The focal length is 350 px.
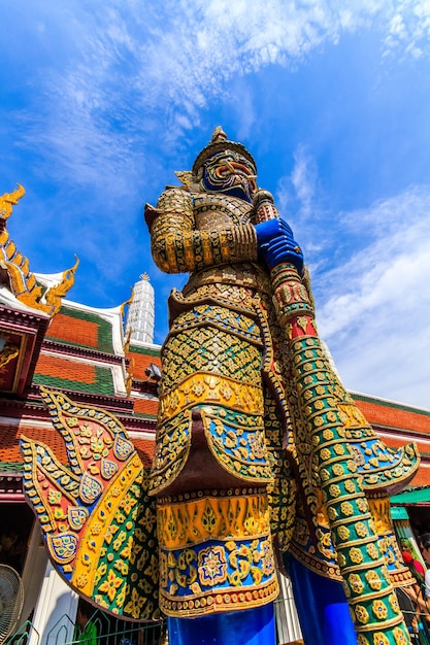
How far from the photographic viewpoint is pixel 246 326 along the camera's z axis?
2559 millimetres

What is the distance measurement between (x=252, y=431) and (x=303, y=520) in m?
0.84

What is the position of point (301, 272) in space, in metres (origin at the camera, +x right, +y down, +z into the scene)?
(0.73, -0.42, 2.98)

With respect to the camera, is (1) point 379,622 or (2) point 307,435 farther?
(2) point 307,435

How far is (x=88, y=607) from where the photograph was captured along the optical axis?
16.9ft

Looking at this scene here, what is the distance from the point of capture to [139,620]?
72.7 inches

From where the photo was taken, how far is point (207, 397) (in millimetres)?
2033

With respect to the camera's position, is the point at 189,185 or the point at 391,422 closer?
the point at 189,185

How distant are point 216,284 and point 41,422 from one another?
14.2ft

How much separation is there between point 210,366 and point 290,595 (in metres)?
7.04

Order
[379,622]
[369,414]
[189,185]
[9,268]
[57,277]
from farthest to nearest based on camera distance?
1. [369,414]
2. [57,277]
3. [9,268]
4. [189,185]
5. [379,622]

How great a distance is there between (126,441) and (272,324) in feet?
4.58

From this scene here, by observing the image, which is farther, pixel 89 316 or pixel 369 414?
pixel 369 414

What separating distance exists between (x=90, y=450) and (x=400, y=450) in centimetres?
199

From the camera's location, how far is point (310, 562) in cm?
228

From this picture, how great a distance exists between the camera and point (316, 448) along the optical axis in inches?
79.1

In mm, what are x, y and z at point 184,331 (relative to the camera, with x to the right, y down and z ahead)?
(-218, 62, 2482)

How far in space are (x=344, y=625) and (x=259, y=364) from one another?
165cm

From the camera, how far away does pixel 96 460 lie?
204 centimetres

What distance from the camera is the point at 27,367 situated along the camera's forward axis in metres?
5.16

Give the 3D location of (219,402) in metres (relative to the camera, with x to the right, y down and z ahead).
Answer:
(0.02, 0.46, 2.01)

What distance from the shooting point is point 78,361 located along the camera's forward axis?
25.8 feet

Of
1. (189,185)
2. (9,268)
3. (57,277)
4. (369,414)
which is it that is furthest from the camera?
(369,414)
